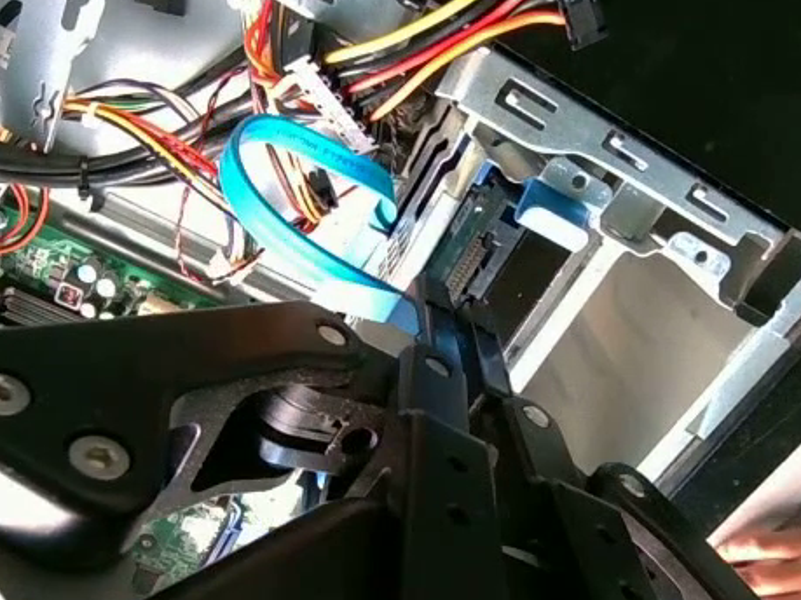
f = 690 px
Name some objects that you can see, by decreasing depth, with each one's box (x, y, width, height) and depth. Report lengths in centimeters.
- green circuit board: [133, 504, 96, 91]; 39.0 cm
- black cable connector: [307, 167, 32, 46]; 25.9 cm
- green circuit board: [426, 183, 84, 117]; 16.9 cm

